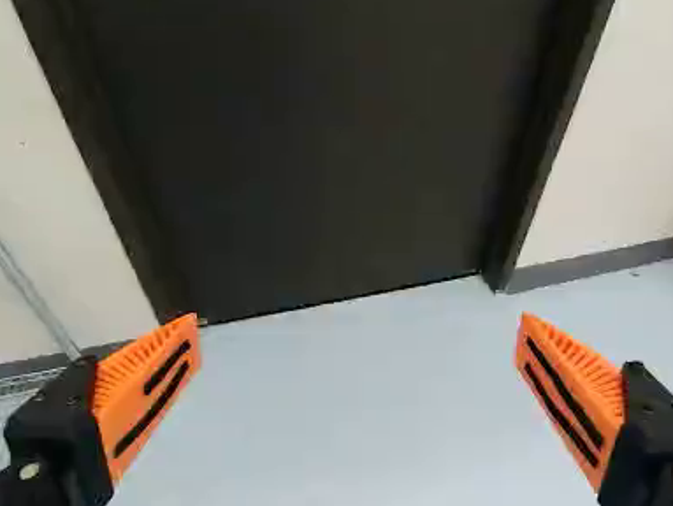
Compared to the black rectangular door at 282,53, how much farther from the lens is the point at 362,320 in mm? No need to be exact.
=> Looks like 429 millimeters.
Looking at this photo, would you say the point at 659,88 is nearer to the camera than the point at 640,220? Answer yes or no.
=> Yes.
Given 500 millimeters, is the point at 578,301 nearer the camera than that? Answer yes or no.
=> No.
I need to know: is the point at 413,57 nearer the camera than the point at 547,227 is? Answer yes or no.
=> Yes.
